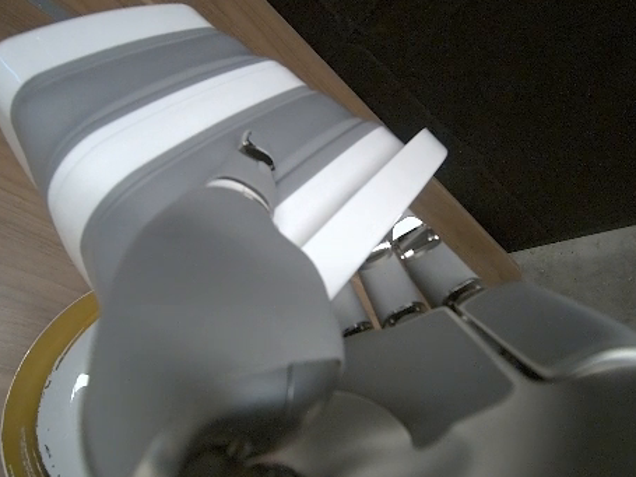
- the surface at column 605, row 31 distance from viewpoint: 472 mm.
- gold-edged plate in frame: Yes.
